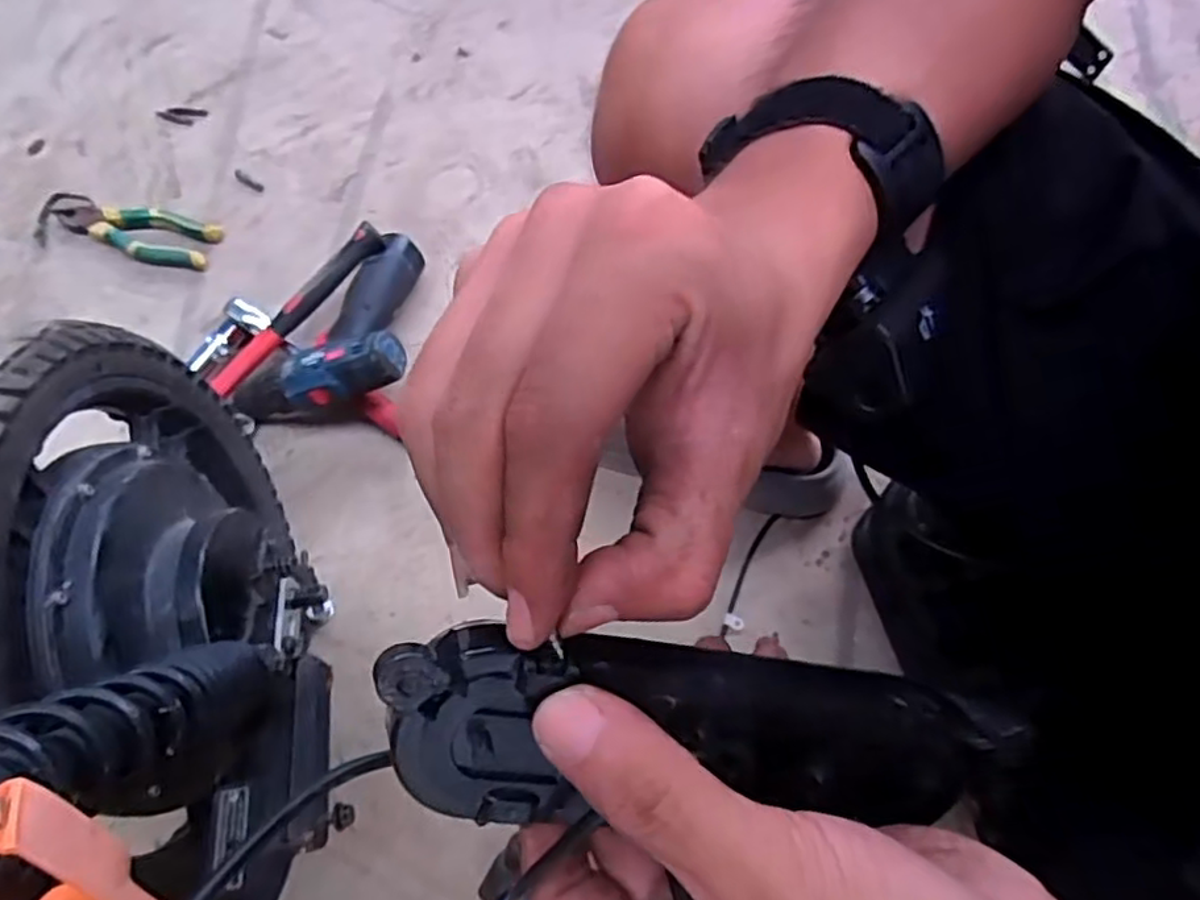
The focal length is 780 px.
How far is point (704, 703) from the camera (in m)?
0.172
